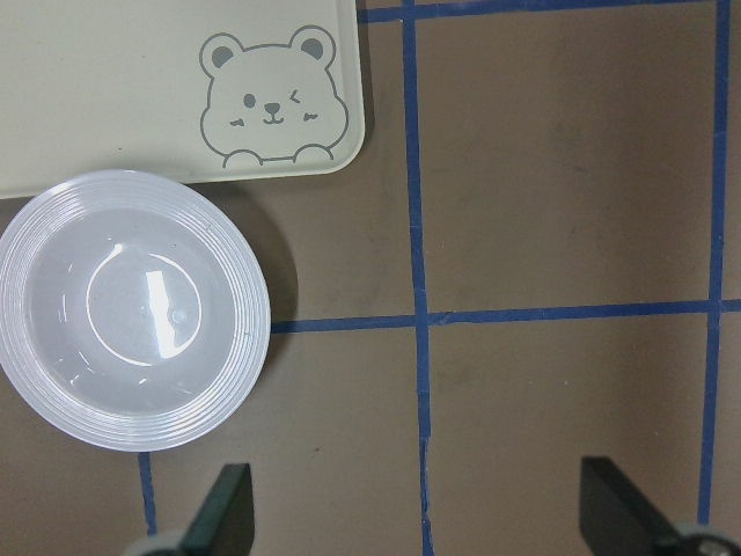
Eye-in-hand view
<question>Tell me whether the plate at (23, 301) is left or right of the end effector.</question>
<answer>left</answer>
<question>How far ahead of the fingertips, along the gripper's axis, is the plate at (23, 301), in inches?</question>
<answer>10.3</answer>
